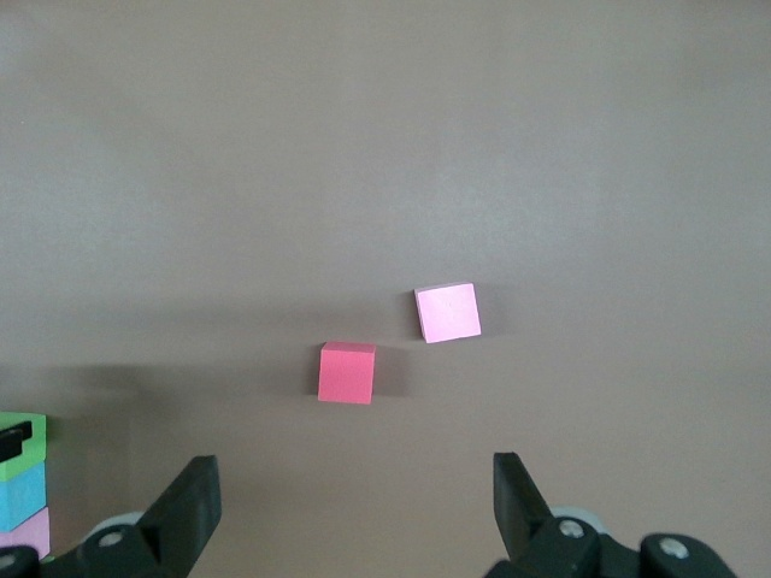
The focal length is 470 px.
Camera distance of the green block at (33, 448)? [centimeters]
57.8 centimeters.
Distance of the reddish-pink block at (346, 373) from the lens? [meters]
0.527 meters.
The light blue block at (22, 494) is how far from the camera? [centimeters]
56.6 centimeters.
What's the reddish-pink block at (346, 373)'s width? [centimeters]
5.9 centimeters.
